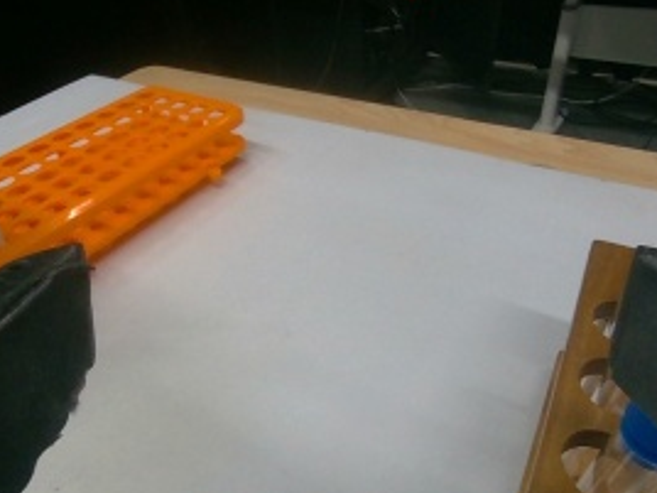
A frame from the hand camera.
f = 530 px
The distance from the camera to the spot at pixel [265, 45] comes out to 163.6 cm.
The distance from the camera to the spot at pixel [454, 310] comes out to 31.5 cm.
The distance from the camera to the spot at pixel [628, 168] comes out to 45.8 cm.
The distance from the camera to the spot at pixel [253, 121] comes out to 52.4 cm.
